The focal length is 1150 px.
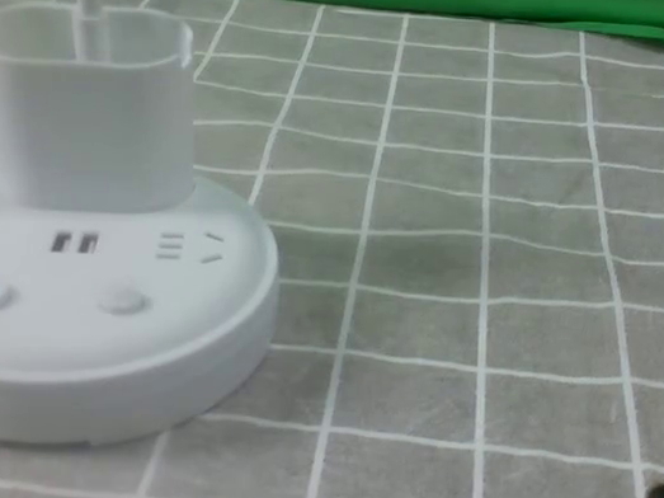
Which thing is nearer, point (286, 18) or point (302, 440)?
point (302, 440)

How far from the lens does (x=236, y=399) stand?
369mm

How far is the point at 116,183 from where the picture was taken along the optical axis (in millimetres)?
396

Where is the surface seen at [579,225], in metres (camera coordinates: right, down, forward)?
(0.101, -0.010, 0.467)

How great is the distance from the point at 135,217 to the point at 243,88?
0.17 meters

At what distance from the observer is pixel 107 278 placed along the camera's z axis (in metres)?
0.37

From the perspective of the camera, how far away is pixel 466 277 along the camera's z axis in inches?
16.99

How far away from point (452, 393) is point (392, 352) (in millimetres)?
28

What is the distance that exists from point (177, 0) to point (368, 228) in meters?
0.24

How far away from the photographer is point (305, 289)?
0.42 m

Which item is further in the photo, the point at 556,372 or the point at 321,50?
the point at 321,50

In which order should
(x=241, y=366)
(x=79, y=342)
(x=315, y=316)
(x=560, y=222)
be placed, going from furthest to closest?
(x=560, y=222), (x=315, y=316), (x=241, y=366), (x=79, y=342)

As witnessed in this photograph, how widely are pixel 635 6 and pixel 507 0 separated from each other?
70mm

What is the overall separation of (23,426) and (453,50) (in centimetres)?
34.5

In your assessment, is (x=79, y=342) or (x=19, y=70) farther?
(x=19, y=70)

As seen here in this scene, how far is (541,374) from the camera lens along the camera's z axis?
1.271 feet

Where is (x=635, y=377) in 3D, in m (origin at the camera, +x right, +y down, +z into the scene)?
(0.103, 0.044, 0.388)

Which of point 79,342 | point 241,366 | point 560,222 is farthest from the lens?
point 560,222

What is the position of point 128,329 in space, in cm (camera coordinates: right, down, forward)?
(-6.1, 2.4, 34.8)

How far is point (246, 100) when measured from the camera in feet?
1.79

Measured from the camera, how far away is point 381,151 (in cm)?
51.0

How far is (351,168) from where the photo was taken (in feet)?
1.63

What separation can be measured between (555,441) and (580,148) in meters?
0.20
